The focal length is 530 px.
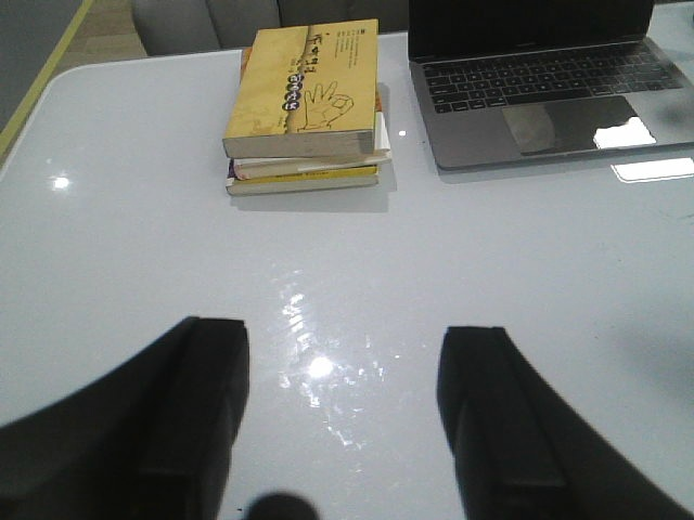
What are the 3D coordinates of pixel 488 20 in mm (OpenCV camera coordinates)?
(171, -263, 652)

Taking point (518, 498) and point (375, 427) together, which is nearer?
point (518, 498)

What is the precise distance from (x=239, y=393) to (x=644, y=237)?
461 mm

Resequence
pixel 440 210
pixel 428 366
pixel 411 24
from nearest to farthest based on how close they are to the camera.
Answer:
pixel 428 366
pixel 440 210
pixel 411 24

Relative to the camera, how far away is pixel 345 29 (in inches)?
24.43

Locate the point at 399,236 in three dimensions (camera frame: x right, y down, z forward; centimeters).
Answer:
(4.8, 0.1, 49.0)

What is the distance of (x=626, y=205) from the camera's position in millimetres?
495

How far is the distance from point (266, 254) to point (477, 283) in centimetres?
19.0

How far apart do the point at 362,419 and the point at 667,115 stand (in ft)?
1.499

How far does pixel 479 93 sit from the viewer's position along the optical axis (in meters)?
0.617

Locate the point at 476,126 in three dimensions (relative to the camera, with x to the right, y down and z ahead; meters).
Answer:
(0.139, -0.118, 0.576)

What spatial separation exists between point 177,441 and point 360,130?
431 millimetres

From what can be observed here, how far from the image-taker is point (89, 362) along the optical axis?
0.423 metres

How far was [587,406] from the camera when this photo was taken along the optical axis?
1.218ft

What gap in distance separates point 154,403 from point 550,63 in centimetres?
67.0

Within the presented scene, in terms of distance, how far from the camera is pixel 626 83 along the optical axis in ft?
1.995

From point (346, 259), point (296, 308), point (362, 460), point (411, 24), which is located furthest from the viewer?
point (411, 24)

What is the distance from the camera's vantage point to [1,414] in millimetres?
398

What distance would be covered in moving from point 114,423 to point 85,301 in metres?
0.439

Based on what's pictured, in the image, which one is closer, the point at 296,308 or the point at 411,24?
the point at 296,308

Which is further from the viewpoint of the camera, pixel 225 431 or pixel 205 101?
pixel 205 101

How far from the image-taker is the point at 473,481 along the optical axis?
0.273 ft

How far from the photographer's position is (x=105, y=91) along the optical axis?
696mm
